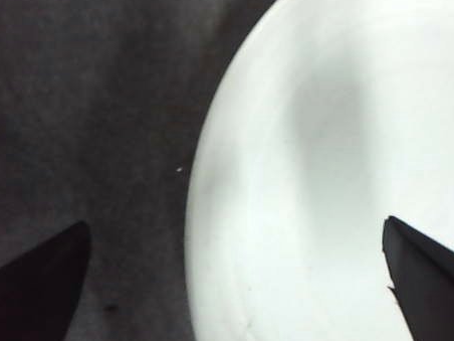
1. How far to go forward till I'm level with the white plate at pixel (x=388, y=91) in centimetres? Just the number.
5.9
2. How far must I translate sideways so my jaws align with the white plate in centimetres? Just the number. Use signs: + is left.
-5.5
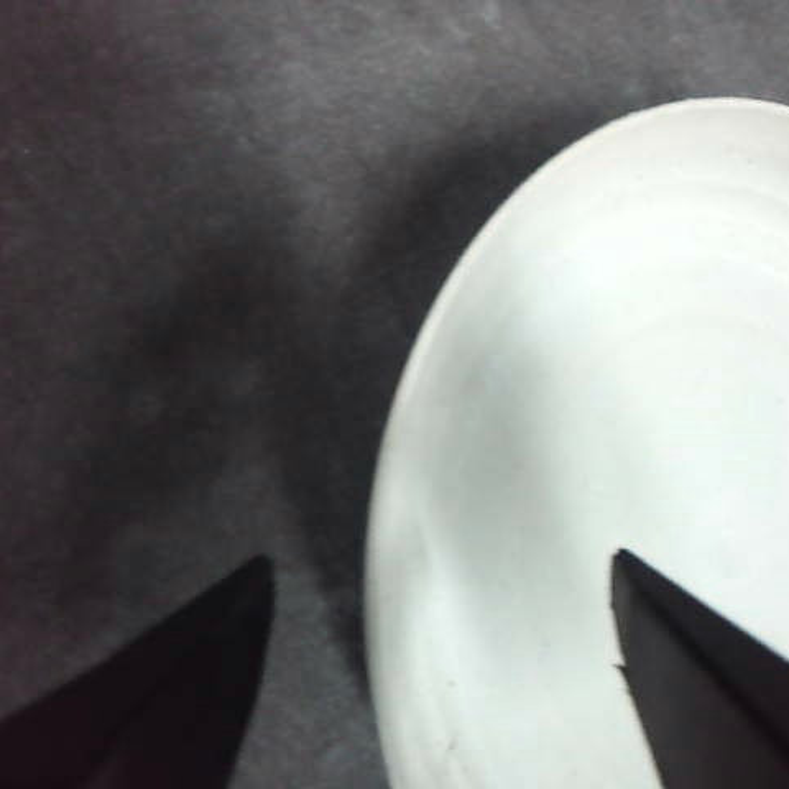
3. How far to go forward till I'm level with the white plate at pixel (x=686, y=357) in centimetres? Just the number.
8.3
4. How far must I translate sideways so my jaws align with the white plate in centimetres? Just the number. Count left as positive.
-6.2
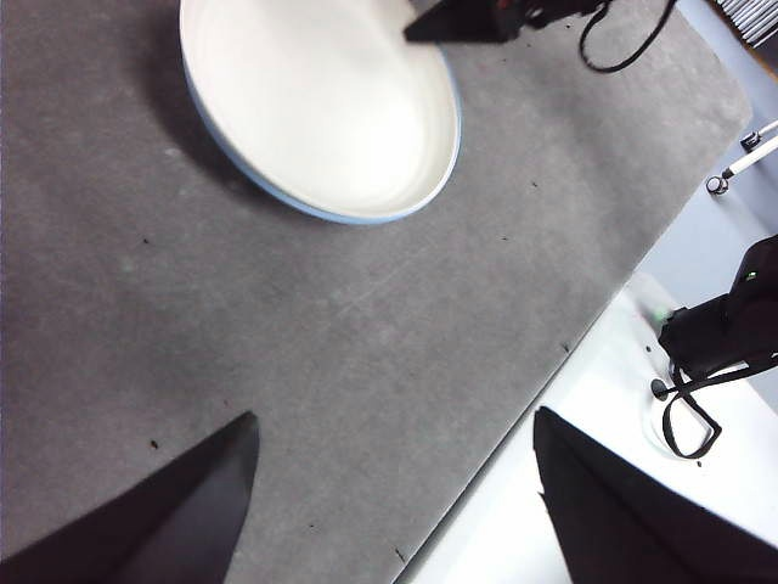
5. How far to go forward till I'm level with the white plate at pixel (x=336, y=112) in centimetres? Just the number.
32.9
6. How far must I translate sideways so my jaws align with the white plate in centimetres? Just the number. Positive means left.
4.7
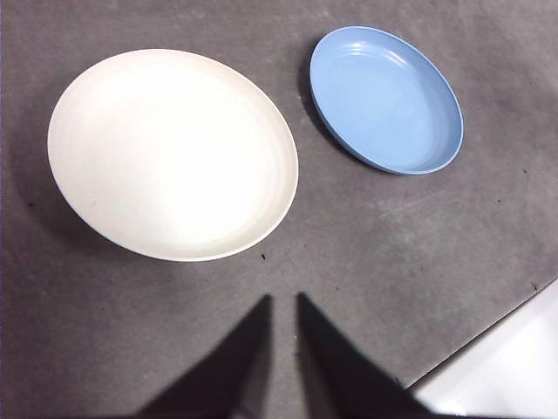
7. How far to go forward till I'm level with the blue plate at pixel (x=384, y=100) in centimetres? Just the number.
39.3
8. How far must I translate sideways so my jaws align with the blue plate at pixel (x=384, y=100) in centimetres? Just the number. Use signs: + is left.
-12.0
